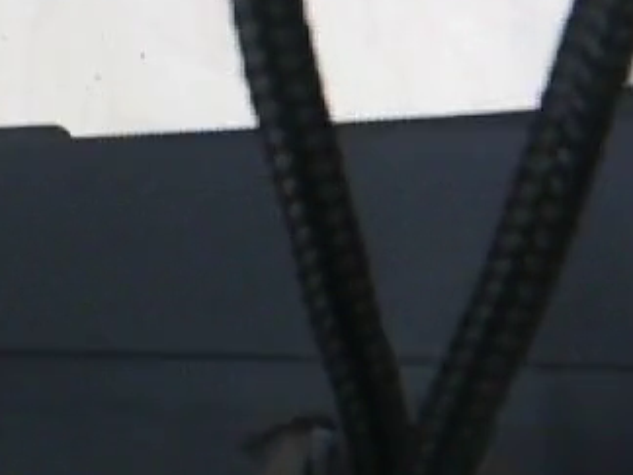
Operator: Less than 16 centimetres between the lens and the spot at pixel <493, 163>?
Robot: No.
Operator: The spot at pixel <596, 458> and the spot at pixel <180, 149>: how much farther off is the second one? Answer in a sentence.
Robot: The distance from the camera to the spot at pixel <180, 149> minus the distance to the spot at pixel <596, 458> comes out to 6.2 centimetres.
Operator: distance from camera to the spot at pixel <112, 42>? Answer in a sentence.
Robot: Looking through the camera, the spot at pixel <112, 42> is about 35.4 centimetres away.
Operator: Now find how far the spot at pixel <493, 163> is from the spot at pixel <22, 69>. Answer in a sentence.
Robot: In the real scene, the spot at pixel <22, 69> and the spot at pixel <493, 163> are separated by 22.6 centimetres, point to point.
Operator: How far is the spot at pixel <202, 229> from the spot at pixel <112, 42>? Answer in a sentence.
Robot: The spot at pixel <112, 42> lies at a distance from the spot at pixel <202, 229> of about 15.4 centimetres.
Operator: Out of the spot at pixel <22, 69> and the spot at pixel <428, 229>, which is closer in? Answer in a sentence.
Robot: In this photo, of the spot at pixel <22, 69> and the spot at pixel <428, 229>, the one closer to the camera is the spot at pixel <428, 229>.
